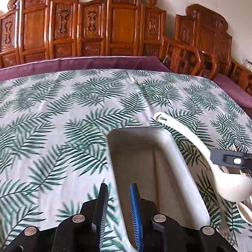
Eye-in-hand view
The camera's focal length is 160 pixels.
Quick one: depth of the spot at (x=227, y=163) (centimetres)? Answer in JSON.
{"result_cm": 14.7}

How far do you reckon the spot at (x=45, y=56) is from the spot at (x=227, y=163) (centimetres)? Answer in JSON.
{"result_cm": 133.5}

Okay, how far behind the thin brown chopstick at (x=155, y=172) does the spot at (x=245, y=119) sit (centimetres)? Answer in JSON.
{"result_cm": 24.1}

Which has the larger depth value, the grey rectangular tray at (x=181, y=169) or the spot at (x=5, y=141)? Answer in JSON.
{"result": "spot at (x=5, y=141)"}

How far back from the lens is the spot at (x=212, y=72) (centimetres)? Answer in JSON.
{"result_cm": 83.2}

